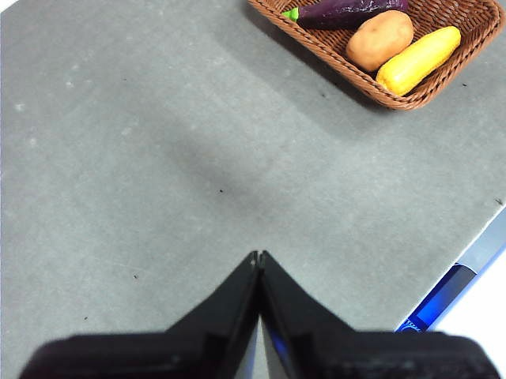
Can you estimate how wide the yellow corn cob located at (421,58) actually is?
Options: 4.2 cm | 2.2 cm
4.2 cm
What's the spatial distance between the basket located at (478,19) and the potato located at (385,35)?
Options: 3.9 cm | 13.8 cm | 2.0 cm | 7.3 cm
13.8 cm
